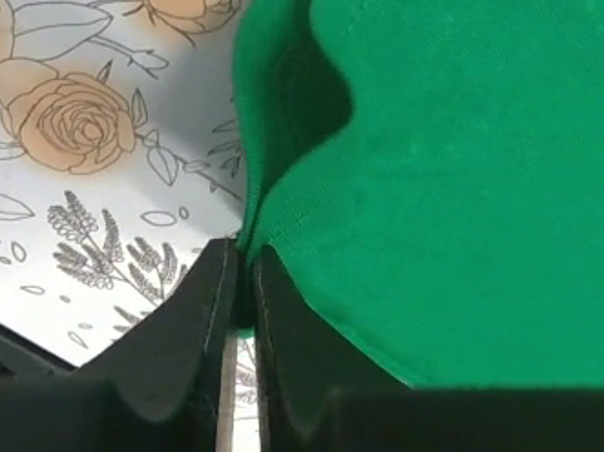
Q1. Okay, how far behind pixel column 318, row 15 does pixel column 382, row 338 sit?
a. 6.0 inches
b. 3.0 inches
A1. b

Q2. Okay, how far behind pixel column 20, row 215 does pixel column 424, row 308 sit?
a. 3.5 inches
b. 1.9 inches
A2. b

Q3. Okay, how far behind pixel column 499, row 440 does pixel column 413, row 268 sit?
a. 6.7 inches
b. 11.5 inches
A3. a

